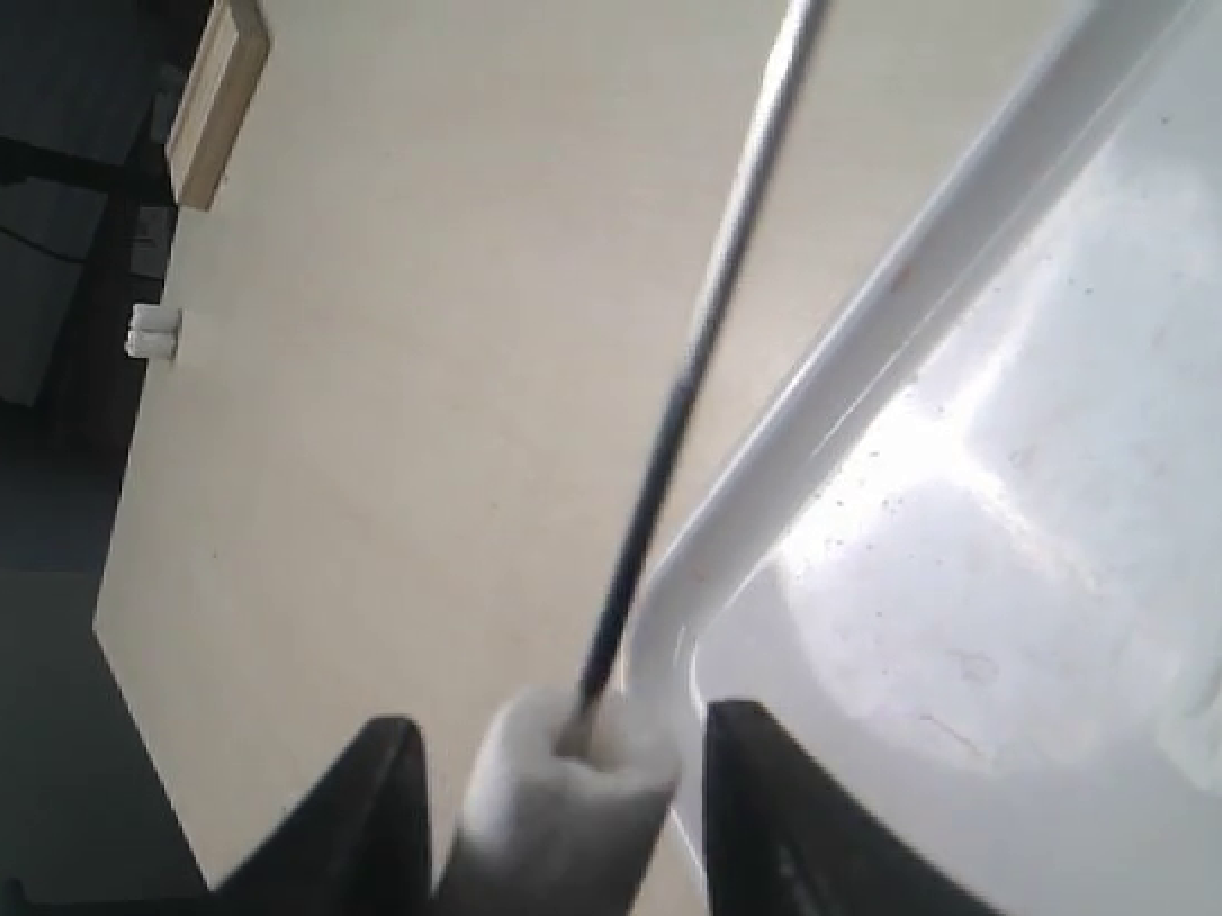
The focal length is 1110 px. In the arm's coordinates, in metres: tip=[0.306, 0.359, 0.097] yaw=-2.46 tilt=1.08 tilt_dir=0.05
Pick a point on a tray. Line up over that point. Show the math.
Tray: pixel (917, 293)
Going straight down, the gripper lands at: (1123, 784)
Gap right in the image ≈ -0.032 m
Gap up in the image ≈ 0.094 m
Image right, in the arm's axes = (cos(yaw), sin(yaw)) = (cos(-2.46), sin(-2.46)) = (-0.777, -0.630)
Image up, in the arm's axes = (-sin(yaw), cos(yaw)) = (0.630, -0.777)
Move = gap right · image right + gap up · image up = -0.032 · (-0.777, -0.630) + 0.094 · (0.630, -0.777) = (0.084, -0.053) m
Goal = tip + move = (0.306, 0.359) + (0.084, -0.053) = (0.390, 0.306) m
Length of the move = √(0.084² + (-0.053)²) = 0.099 m
Lined up already (within 0.02 m)? 0.099 ≥ 0.02, so no
